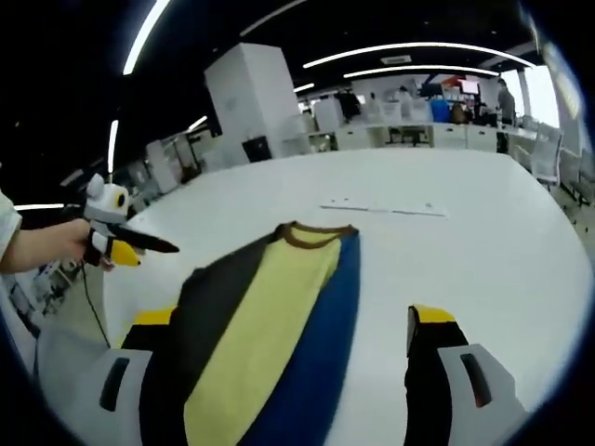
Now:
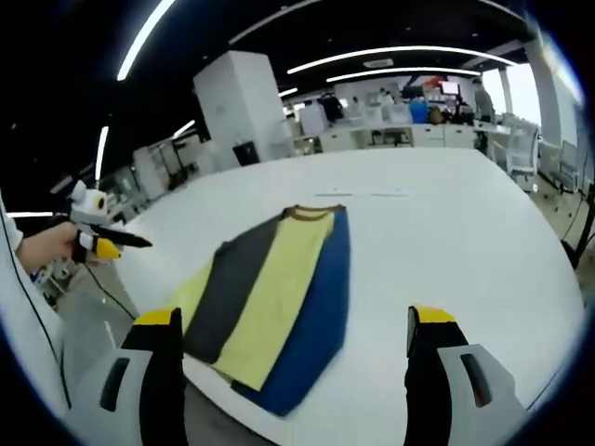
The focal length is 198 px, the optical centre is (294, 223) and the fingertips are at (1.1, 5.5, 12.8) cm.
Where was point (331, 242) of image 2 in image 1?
[335, 277]
